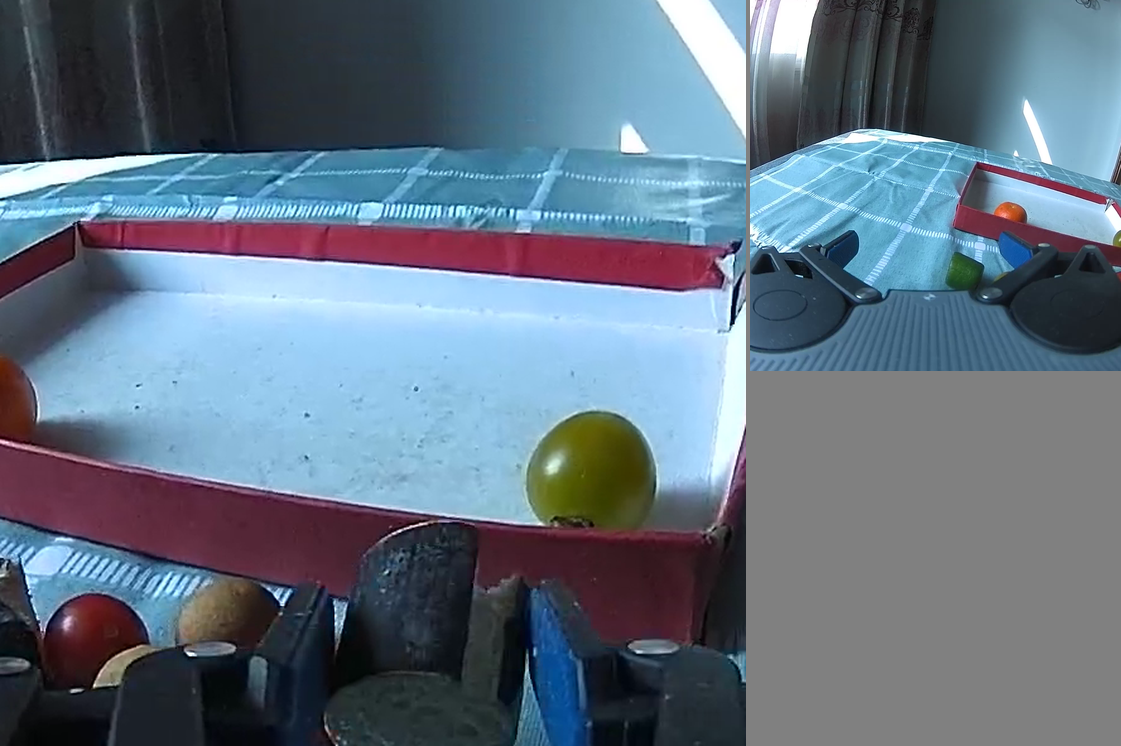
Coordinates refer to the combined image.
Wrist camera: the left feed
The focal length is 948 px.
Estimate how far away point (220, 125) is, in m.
1.415
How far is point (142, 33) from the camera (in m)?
1.252
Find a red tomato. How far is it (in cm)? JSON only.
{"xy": [94, 634], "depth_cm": 20.0}
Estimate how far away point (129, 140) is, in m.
1.287
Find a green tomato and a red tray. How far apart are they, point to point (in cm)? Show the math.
Green tomato: pixel (589, 469), depth ~ 23.9 cm
Red tray: pixel (237, 504), depth ~ 22.8 cm
Difference in the image plane ~ 8.8 cm
Depth difference = 23.9 - 22.8 = 1.1 cm
Total distance = sqrt(difference in the image plane**2 + depth difference**2) = sqrt(8.8**2 + 1.1**2) = 8.9 cm
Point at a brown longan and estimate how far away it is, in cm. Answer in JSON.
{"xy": [223, 613], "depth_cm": 20.4}
